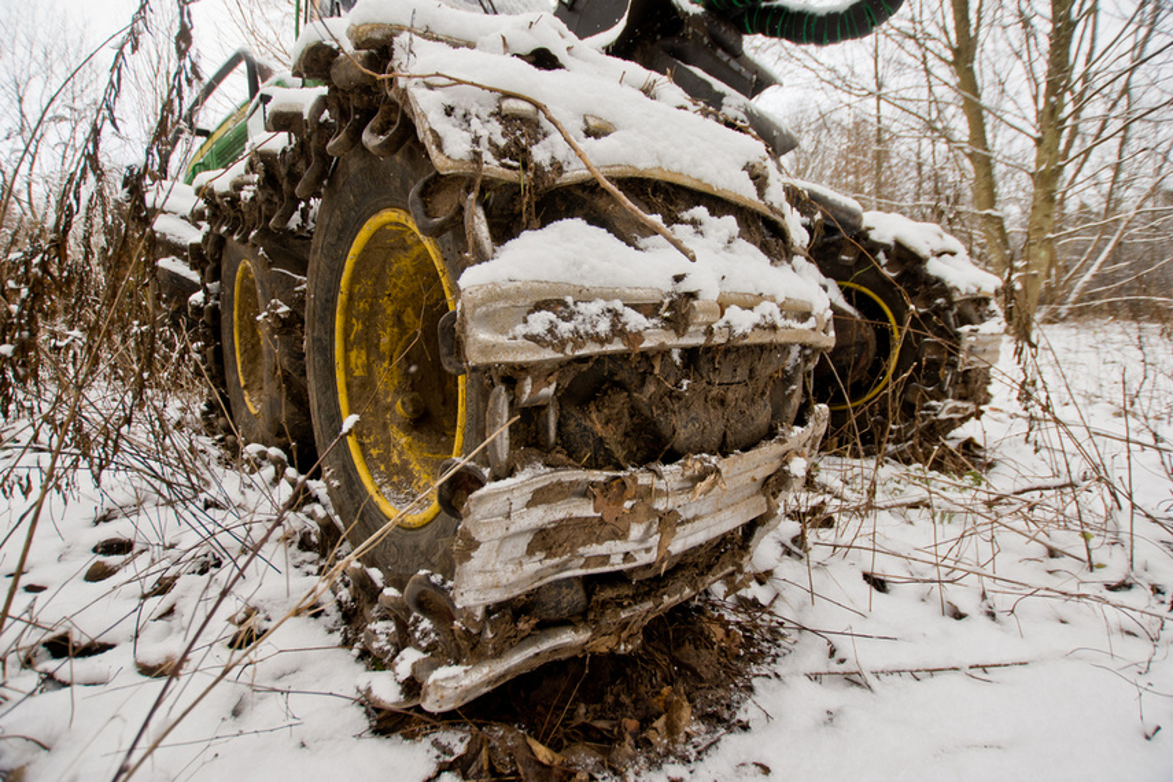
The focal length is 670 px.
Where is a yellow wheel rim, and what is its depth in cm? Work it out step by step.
Location: (395, 365)
Opposite edges: (387, 211), (409, 527)
Apparent size = √((409 − 387)² + (527 − 211)²) = 317 px
True size ≈ 71.6 cm
Depth = focal length × true size / apparent size = 670 × 71.6 / 317 = 151.3 cm
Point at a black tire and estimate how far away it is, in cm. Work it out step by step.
Location: (384, 361)
Opposite edges: (360, 147), (401, 587)
Apparent size = √((401 − 360)² + (587 − 147)²) = 442 px
True size ≈ 97.7 cm
Depth = focal length × true size / apparent size = 670 × 97.7 / 442 = 148.1 cm
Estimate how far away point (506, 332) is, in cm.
91.4
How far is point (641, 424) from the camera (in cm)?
110.4
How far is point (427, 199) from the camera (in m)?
1.031
